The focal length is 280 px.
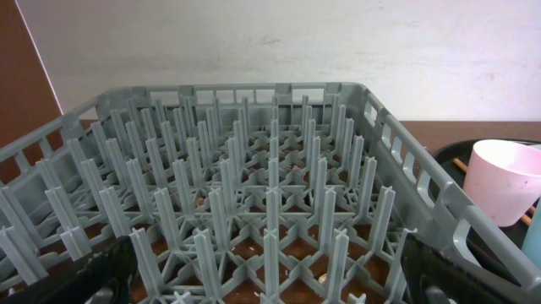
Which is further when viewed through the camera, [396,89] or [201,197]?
[396,89]

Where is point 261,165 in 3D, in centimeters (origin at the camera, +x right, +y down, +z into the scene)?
(-1.6, 2.1, 43.5)

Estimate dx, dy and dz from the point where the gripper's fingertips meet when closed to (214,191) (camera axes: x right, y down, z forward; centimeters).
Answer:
(-5.5, 0.4, 17.1)

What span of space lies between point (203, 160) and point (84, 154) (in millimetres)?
186

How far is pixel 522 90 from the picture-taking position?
564 millimetres

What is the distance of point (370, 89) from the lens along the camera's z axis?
0.587m

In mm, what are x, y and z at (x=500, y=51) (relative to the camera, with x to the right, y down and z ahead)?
(448, -198, 534)

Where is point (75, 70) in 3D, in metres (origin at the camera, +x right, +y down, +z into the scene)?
(-0.448, -0.188, 0.619)

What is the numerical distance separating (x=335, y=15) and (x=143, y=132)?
1.425 ft

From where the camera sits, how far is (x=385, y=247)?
0.292 m

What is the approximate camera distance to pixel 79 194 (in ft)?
1.230

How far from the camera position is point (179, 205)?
1.167 feet

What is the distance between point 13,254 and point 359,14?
0.601m

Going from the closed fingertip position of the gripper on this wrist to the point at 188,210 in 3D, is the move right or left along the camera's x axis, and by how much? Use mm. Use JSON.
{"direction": "left", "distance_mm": 102}

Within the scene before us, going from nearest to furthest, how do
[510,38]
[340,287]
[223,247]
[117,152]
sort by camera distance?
[340,287], [223,247], [117,152], [510,38]

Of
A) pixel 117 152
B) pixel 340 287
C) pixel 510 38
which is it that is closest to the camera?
pixel 340 287

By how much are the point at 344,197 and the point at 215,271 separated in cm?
19.9

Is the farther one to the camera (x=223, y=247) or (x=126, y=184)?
(x=126, y=184)

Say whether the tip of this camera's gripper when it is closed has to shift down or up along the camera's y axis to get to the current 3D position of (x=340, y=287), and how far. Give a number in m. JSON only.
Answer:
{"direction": "down", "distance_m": 0.080}

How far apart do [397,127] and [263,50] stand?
33.7 cm

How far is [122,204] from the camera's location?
0.359 metres

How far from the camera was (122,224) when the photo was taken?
286mm

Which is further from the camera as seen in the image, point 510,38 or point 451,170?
point 510,38

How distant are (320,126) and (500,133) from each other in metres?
0.361

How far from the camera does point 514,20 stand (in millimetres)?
508

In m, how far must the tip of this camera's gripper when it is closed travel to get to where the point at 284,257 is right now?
0.202

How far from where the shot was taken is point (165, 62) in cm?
59.5
